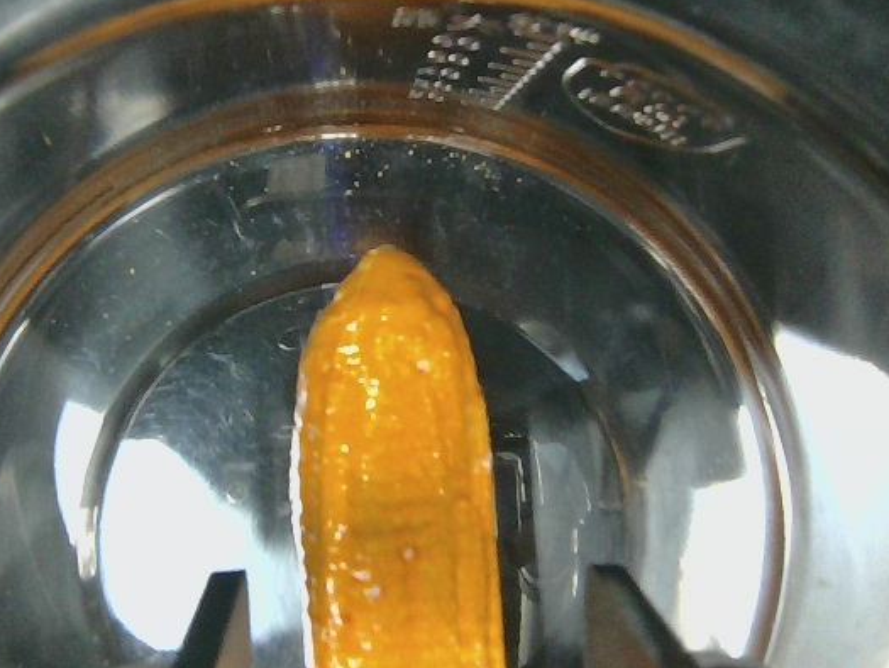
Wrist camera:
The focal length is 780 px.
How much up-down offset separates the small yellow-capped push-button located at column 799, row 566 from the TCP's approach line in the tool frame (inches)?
Not visible

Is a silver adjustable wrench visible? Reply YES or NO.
NO

